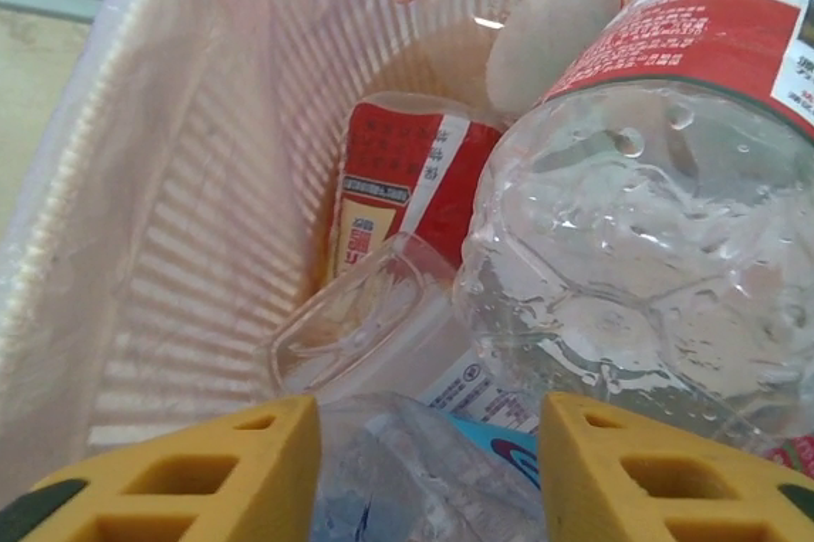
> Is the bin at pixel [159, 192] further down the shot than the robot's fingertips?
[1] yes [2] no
2
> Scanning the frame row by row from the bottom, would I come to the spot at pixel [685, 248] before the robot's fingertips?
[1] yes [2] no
2
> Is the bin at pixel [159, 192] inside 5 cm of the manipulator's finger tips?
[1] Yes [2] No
2
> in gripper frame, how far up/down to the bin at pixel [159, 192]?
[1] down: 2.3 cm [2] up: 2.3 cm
2
